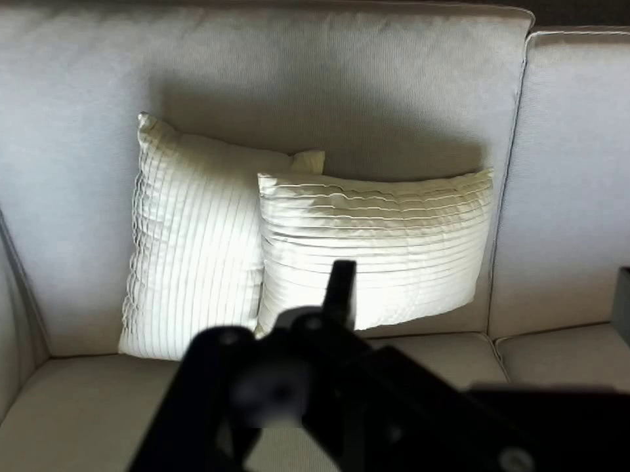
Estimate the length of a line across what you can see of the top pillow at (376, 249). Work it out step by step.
Physical span ≈ 23.2 cm
Endpoints: (375, 182), (378, 326)
Apparent span = sqrt((378 - 375)^2 + (326 - 182)^2) = 144 px
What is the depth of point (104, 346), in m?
0.888
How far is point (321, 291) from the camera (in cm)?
67.5
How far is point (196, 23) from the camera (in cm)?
70.1
